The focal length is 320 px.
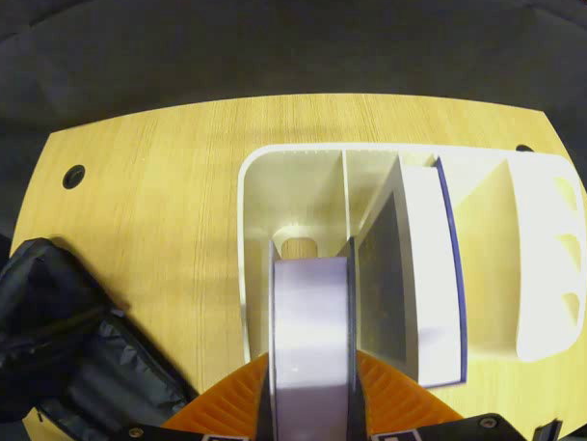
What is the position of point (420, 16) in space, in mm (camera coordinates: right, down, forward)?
(149, -277, 267)

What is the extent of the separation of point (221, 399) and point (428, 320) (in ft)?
0.364

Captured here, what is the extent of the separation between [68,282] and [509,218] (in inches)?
21.12

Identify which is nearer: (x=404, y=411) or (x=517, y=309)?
(x=404, y=411)

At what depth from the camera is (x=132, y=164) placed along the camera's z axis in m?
0.472

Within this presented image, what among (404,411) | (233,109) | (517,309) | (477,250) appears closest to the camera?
(404,411)

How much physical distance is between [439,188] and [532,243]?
0.472ft

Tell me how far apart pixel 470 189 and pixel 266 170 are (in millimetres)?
221

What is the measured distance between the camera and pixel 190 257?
40.4 centimetres

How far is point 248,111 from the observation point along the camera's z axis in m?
0.497

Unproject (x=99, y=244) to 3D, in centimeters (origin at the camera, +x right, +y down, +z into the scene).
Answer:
(-30.7, 4.1, 41.8)

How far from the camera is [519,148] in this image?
447mm

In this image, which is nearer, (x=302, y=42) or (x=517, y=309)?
(x=517, y=309)

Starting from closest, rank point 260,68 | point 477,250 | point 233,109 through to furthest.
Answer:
1. point 477,250
2. point 260,68
3. point 233,109

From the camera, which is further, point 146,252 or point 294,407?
point 146,252

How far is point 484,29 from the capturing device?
262 millimetres

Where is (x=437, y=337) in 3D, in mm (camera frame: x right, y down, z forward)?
(75, 69, 138)

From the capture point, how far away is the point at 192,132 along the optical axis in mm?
487

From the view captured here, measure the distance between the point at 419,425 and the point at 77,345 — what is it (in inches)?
16.51

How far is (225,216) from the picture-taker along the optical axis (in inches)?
16.66

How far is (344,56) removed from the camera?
0.367 metres

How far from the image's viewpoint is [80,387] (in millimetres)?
299

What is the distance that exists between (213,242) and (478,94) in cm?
52.1
